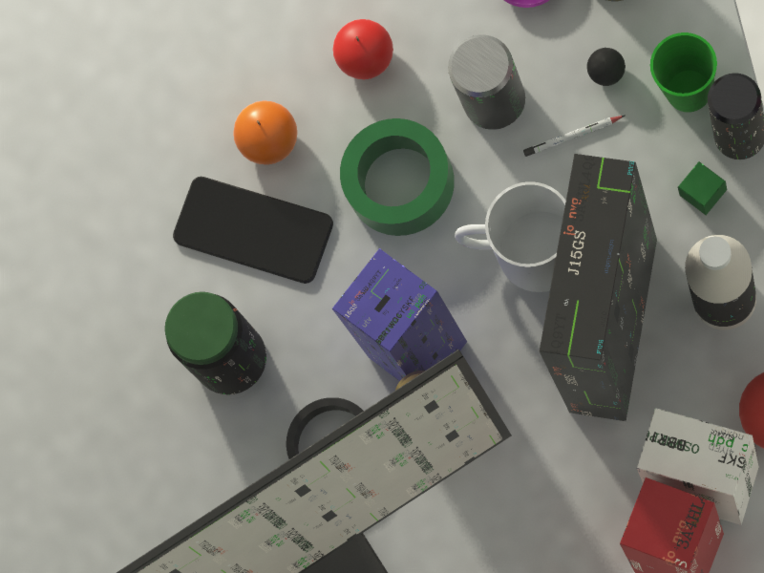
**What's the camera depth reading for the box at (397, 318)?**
9.5 ft.

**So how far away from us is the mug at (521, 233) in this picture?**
10.2 ft.

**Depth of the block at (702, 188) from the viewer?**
10.1 ft.

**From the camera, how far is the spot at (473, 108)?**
10.1 ft.

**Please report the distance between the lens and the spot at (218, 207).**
10.4 ft.

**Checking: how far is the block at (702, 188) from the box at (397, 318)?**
1.2 ft.

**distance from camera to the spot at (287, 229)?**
10.4 ft.

